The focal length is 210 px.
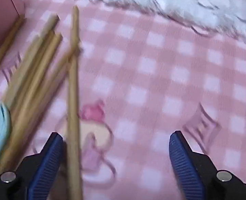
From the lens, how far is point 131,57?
5.92 inches

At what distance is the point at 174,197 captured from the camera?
114 mm

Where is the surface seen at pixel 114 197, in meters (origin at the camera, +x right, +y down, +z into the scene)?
(-0.005, 0.058, 0.116)

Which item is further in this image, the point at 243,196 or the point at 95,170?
the point at 95,170

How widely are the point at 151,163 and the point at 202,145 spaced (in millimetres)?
34

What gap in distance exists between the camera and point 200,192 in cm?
7.5

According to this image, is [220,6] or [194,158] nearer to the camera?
[194,158]

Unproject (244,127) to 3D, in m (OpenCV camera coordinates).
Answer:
(0.084, 0.021, 0.128)

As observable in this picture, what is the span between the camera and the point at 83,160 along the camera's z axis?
0.124 meters

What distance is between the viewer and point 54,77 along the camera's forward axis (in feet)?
0.473

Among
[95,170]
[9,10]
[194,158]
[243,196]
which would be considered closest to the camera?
[243,196]

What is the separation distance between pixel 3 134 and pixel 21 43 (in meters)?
0.080

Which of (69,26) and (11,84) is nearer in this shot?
(11,84)

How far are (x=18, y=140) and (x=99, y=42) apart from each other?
0.302 feet

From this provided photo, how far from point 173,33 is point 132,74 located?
0.050 meters

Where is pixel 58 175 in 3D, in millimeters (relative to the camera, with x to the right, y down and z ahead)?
(-39, 47, 121)

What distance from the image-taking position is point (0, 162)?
0.116m

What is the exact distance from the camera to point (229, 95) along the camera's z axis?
0.138 m

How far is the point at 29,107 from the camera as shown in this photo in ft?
0.436

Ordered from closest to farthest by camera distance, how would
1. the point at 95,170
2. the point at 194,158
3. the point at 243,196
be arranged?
the point at 243,196
the point at 194,158
the point at 95,170

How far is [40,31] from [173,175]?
5.93 inches

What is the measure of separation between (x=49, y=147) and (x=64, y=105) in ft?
0.140

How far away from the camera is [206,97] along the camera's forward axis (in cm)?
13.7
